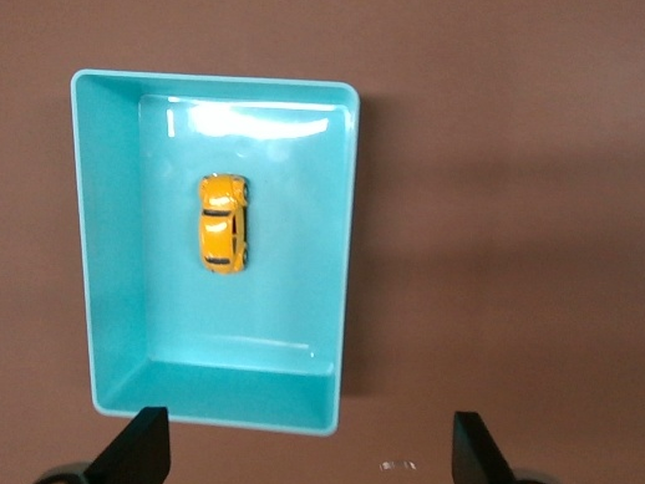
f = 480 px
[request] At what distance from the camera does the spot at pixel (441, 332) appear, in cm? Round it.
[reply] From the lens, the spot at pixel (441, 332) is about 53 cm away.
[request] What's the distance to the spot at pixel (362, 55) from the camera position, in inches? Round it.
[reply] The range from the camera to the spot at pixel (362, 55) is 19 in.
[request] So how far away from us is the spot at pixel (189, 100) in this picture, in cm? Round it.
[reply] Along the camera's viewing axis, the spot at pixel (189, 100) is 51 cm out.
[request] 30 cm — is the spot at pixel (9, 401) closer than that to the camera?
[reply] no
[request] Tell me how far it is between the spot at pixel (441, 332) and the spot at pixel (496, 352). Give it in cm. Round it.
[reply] The distance of the spot at pixel (441, 332) from the spot at pixel (496, 352) is about 7 cm.
